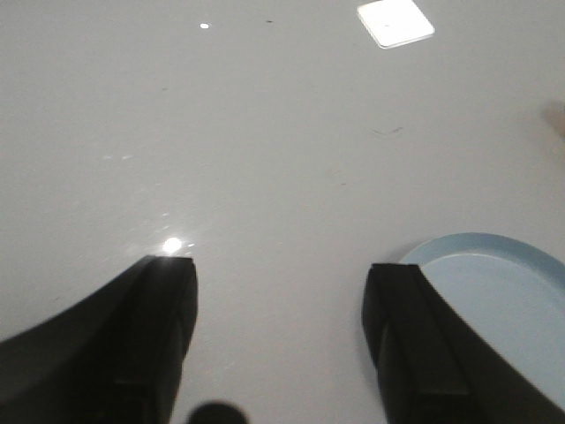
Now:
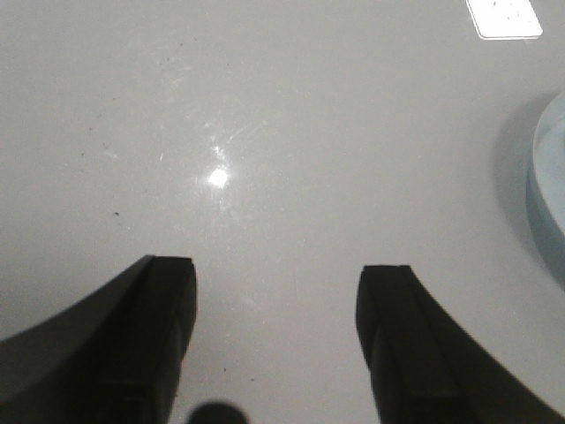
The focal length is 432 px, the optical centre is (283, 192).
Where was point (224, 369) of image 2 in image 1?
out of view
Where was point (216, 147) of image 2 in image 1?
hidden
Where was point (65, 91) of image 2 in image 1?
out of view
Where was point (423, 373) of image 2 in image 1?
on the gripper
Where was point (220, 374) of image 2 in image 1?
out of view
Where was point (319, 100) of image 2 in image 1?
hidden
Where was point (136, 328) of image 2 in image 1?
on the gripper
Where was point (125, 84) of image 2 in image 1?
hidden
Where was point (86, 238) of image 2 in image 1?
out of view
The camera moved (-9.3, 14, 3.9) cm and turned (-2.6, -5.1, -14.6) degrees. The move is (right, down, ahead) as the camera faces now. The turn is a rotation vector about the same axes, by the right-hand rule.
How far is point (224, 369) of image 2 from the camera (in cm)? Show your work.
Same point in image 1: out of view, so can't triangulate
Estimated depth ≈ 23.7 cm
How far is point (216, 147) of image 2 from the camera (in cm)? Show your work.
Same point in image 1: hidden, so can't triangulate
Estimated depth ≈ 30.7 cm
